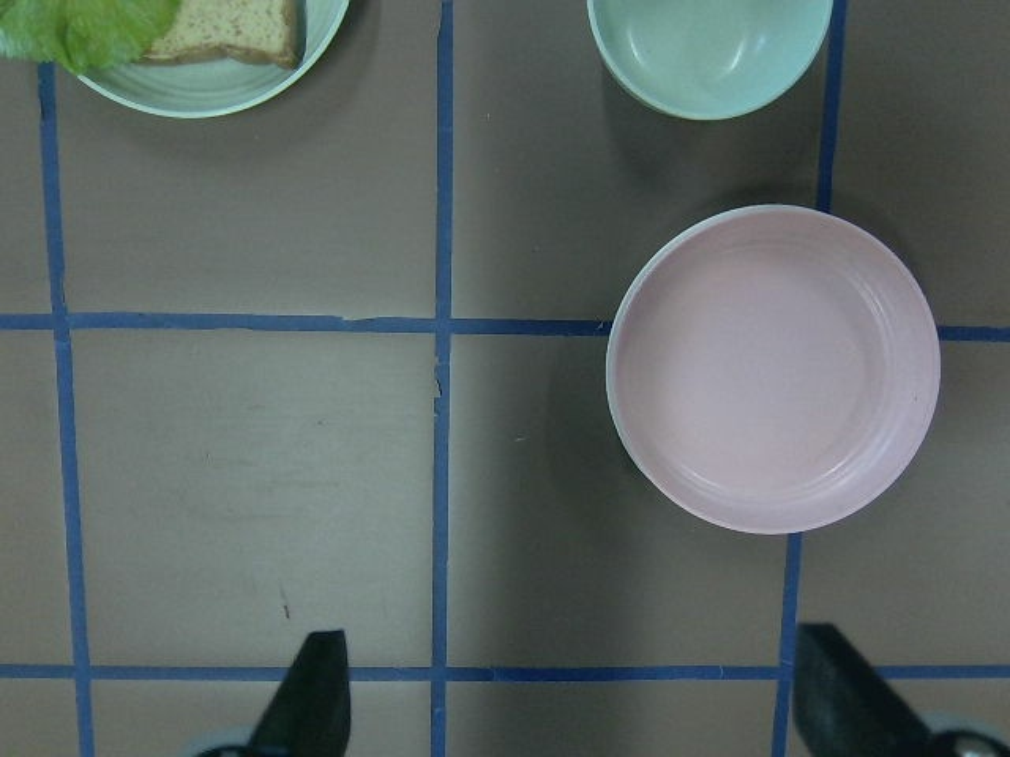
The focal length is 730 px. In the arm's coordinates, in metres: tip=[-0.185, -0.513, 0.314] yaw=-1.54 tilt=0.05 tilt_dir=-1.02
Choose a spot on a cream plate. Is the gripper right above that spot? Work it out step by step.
Cream plate: pixel (194, 90)
Spot straight below the gripper: (512, 424)
Error right in the picture ≈ -0.186 m
Error up in the picture ≈ 0.210 m
Picture right, in the arm's axes = (cos(yaw), sin(yaw)) = (cos(-1.54), sin(-1.54)) = (0.031, -1.000)
Picture up, in the arm's axes = (-sin(yaw), cos(yaw)) = (1.000, 0.031)
Move = error right · picture right + error up · picture up = -0.186 · (0.031, -1.000) + 0.210 · (1.000, 0.031) = (0.204, 0.193) m
Goal = tip + move = (-0.185, -0.513) + (0.204, 0.193) = (0.019, -0.320) m
Distance to move = √(0.204² + 0.193²) = 0.281 m
Lined up (within 0.02 m)? 0.281 ≥ 0.02, so no
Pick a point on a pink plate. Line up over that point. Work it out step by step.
Pink plate: pixel (774, 350)
Spot straight below the gripper: (512, 424)
Error right in the picture ≈ 0.169 m
Error up in the picture ≈ 0.046 m
Picture right, in the arm's axes = (cos(yaw), sin(yaw)) = (cos(-1.54), sin(-1.54)) = (0.031, -1.000)
Picture up, in the arm's axes = (-sin(yaw), cos(yaw)) = (1.000, 0.031)
Move = error right · picture right + error up · picture up = 0.169 · (0.031, -1.000) + 0.046 · (1.000, 0.031) = (0.051, -0.168) m
Goal = tip + move = (-0.185, -0.513) + (0.051, -0.168) = (-0.134, -0.681) m
Distance to move = √(0.051² + (-0.168)²) = 0.176 m
Already lined up (within 0.02 m)? 0.176 ≥ 0.02, so no
